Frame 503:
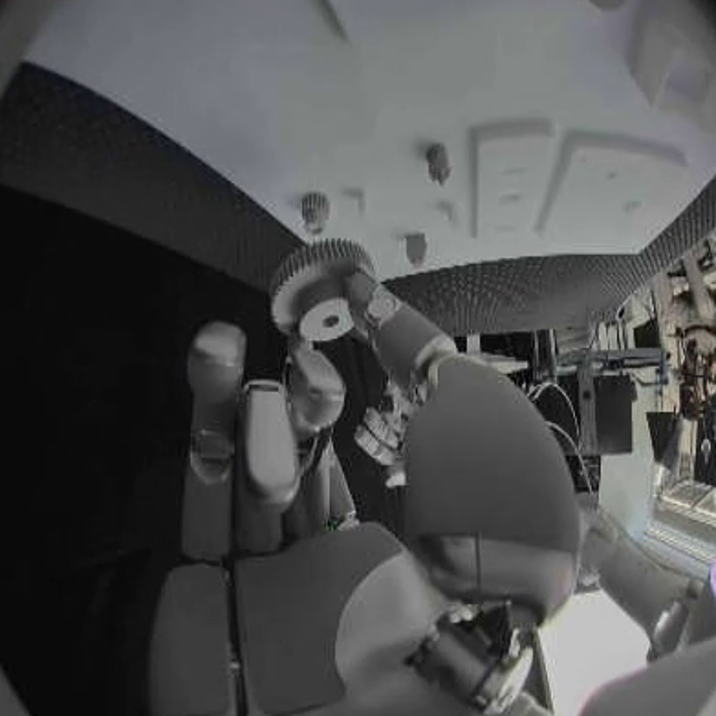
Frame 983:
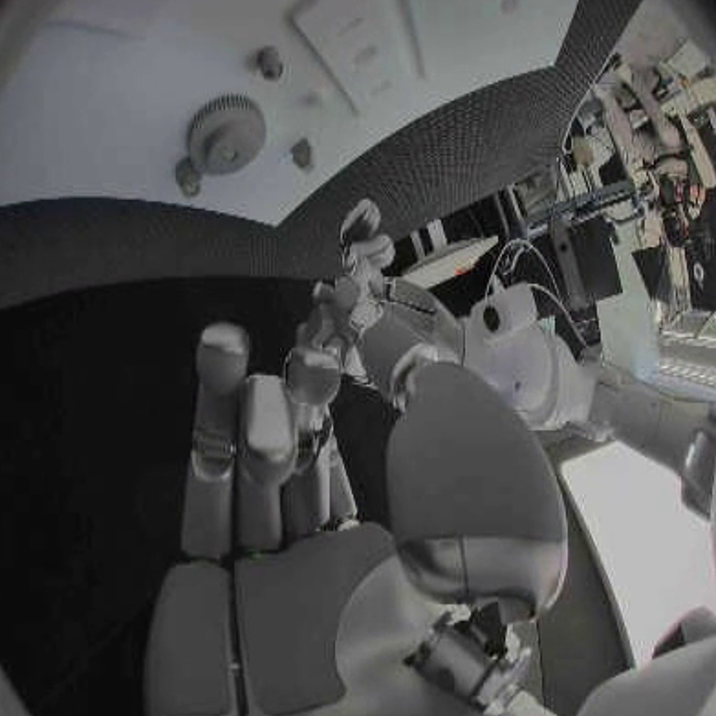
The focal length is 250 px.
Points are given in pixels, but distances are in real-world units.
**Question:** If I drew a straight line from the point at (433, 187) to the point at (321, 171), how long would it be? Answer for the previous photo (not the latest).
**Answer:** 8.3 centimeters

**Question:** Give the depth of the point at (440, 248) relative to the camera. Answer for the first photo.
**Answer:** 24.8 centimeters

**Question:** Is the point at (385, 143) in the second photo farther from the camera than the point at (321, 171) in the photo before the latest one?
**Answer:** yes

